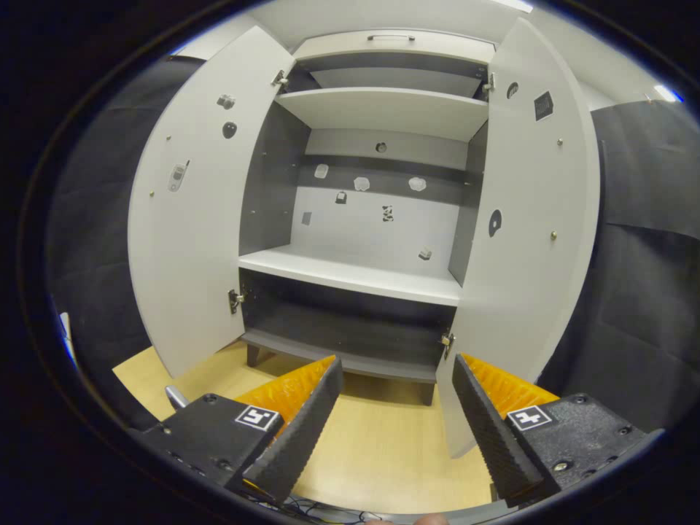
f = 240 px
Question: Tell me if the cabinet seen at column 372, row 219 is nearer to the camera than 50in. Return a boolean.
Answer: true

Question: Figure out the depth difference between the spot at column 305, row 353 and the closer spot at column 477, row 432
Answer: about 17.3in

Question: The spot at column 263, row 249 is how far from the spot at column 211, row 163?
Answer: about 11.8in

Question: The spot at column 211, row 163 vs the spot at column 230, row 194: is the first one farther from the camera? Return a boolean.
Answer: false

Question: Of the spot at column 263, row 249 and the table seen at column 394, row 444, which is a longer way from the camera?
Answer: the spot at column 263, row 249

